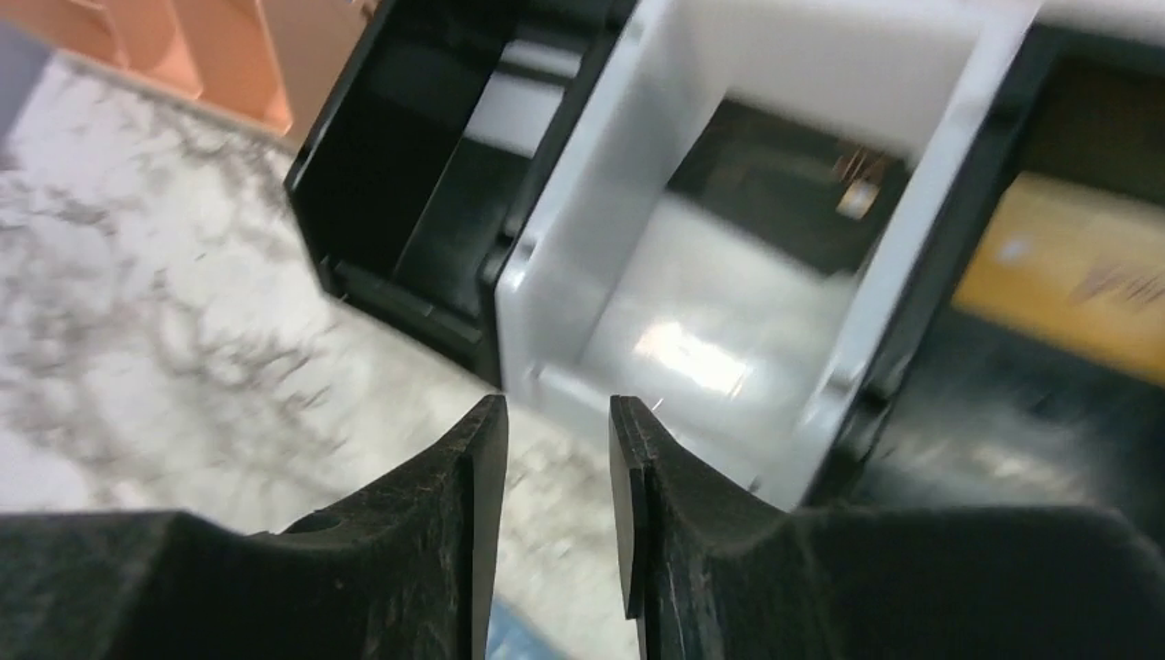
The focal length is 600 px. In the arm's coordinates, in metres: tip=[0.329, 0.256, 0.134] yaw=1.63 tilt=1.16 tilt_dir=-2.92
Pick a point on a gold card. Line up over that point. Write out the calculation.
Gold card: at (1065, 271)
Where the gripper would land: (665, 441)
Error right in the picture ≈ 0.154 m
Error up in the picture ≈ 0.056 m
Picture right, in the arm's axes = (cos(yaw), sin(yaw)) = (cos(1.63), sin(1.63)) = (-0.059, 0.998)
Picture up, in the arm's axes = (-sin(yaw), cos(yaw)) = (-0.998, -0.059)
Move = error right × picture right + error up × picture up = 0.154 × (-0.059, 0.998) + 0.056 × (-0.998, -0.059) = (-0.065, 0.150) m
New position = tip + move = (0.329, 0.256) + (-0.065, 0.150) = (0.264, 0.406) m
Length of the move = √((-0.065)² + 0.150²) = 0.163 m
Lined up before moving (within 0.02 m)? 0.163 ≥ 0.02, so no
